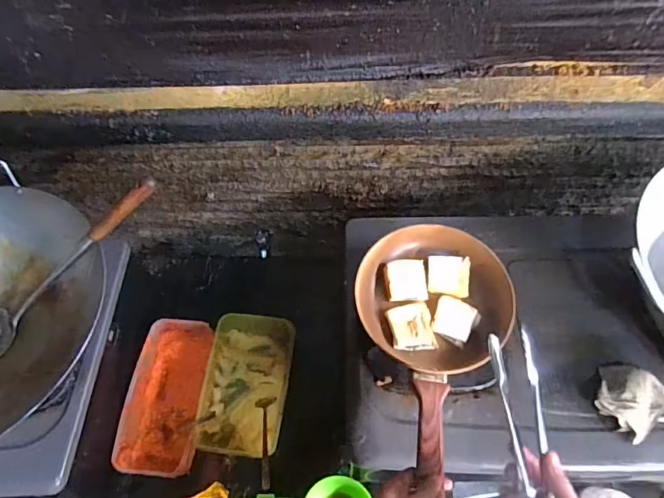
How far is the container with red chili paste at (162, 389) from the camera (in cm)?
80.9
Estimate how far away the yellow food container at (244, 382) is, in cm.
80.1
